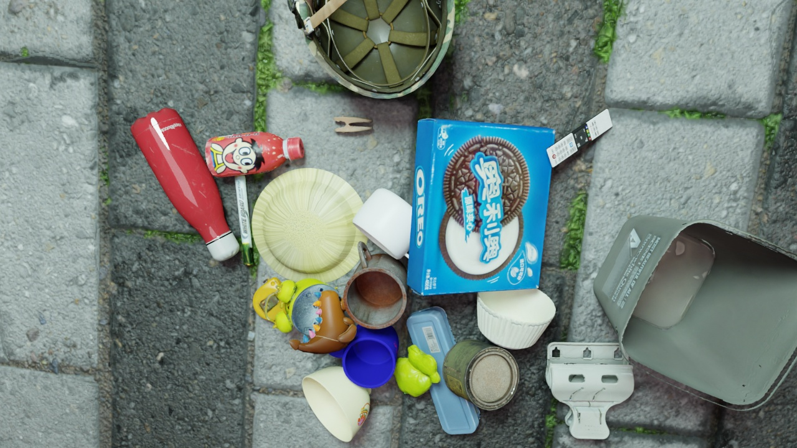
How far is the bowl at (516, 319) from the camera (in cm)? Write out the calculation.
Edge pixels: (476, 313), (555, 313)
Actual span ≈ 11.7 cm
Span in pixels = 555 - 476 = 79 px
Focal length ≈ 570 px
Depth = focal length · actual span / span in pixels = 570 · 11.7 / 79 = 84.4 cm
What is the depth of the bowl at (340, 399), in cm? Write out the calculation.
Edge pixels: (305, 376), (363, 424)
Actual span ≈ 11.7 cm
Span in pixels = √((363 - 305)² + (424 - 376)²) = 75 px
Depth = focal length · actual span / span in pixels = 570 · 11.7 / 75 = 88.9 cm
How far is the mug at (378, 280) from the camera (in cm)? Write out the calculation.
Edge pixels: (362, 242), (362, 326)
Actual span ≈ 12.5 cm
Span in pixels = 326 - 242 = 84 px
Depth = focal length · actual span / span in pixels = 570 · 12.5 / 84 = 84.8 cm
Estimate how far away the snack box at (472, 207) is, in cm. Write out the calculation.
Edge pixels: (481, 122), (481, 292)
Actual span ≈ 23.9 cm
Span in pixels = 292 - 122 = 170 px
Depth = focal length · actual span / span in pixels = 570 · 23.9 / 170 = 80.1 cm
